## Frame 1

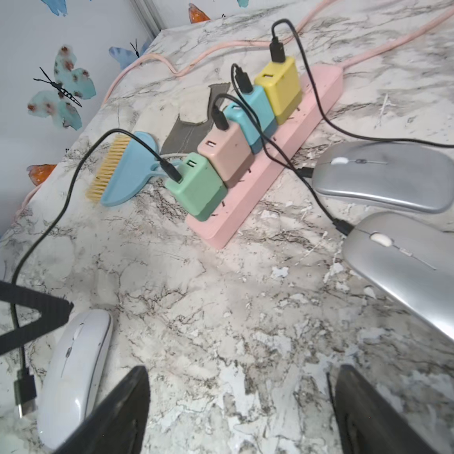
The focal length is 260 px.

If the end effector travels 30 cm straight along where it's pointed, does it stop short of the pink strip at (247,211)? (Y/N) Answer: N
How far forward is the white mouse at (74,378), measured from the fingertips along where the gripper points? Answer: About 9.2 cm.
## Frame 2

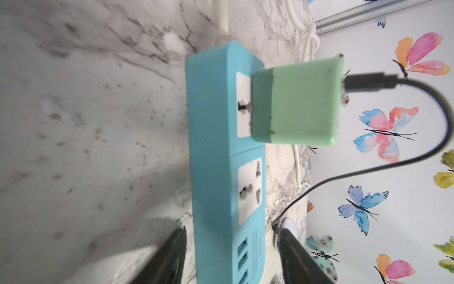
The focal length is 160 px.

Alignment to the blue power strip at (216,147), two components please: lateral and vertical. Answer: Go 0.7 cm to the left and 4.7 cm up.
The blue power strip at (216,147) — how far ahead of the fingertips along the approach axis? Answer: Approx. 1.6 cm.
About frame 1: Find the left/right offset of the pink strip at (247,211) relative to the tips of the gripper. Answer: 1.1 cm to the right or so.
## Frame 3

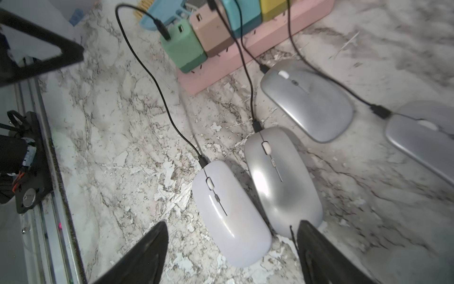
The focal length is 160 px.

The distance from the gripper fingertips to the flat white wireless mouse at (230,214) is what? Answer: Estimated at 7.3 cm.
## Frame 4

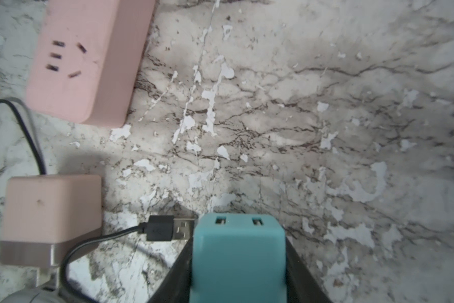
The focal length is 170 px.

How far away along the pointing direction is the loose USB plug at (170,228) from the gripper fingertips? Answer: Approximately 0.7 cm.
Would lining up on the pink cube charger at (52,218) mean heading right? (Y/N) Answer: N
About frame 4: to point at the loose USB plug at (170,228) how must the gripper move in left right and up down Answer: I'd say 3.7 cm to the left and 0.6 cm up.
